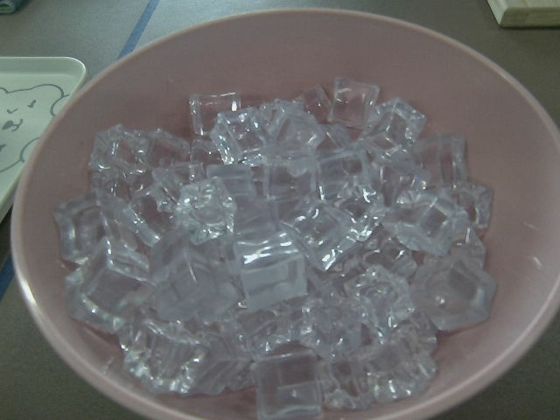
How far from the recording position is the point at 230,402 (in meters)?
0.15

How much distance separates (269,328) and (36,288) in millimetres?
82

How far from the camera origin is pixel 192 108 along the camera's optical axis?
22.4 cm

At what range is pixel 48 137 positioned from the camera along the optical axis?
0.543 ft

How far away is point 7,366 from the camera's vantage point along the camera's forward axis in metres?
0.21

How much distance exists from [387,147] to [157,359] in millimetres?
139

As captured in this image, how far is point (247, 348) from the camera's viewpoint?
0.509 ft

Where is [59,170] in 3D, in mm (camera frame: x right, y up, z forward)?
(-92, 18, 169)

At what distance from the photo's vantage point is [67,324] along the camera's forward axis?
0.420 feet

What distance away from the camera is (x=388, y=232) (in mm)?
178

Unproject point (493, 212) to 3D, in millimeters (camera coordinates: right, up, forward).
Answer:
(95, 0, 182)

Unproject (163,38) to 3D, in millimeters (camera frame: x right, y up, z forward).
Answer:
(-58, 87, 203)

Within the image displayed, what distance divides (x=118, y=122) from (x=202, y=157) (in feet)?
0.14

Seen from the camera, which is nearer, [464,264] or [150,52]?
[464,264]

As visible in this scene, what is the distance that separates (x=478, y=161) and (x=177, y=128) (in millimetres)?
155

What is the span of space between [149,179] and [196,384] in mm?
96

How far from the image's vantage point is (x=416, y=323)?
15.7cm

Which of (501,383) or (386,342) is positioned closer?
(386,342)

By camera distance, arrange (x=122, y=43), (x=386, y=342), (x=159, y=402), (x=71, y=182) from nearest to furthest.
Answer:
(x=159, y=402), (x=386, y=342), (x=71, y=182), (x=122, y=43)

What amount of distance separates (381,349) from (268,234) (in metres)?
0.06

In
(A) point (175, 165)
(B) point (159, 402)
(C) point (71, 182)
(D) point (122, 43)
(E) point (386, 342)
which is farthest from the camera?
(D) point (122, 43)

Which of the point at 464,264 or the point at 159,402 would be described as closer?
the point at 159,402

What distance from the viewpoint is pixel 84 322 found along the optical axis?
13.8 centimetres
